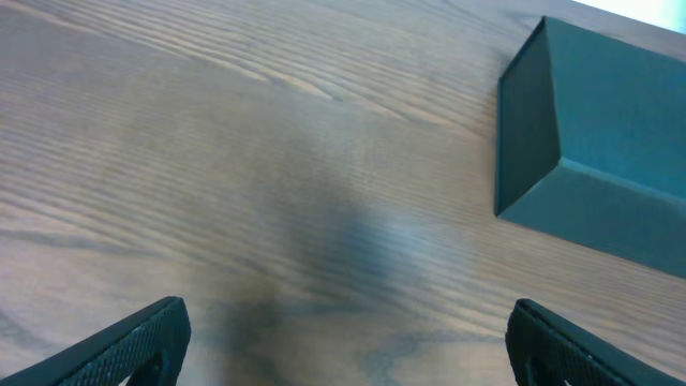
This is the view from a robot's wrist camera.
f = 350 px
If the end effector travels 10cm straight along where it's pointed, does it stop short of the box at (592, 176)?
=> Yes
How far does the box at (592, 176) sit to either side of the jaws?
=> Right: 6in
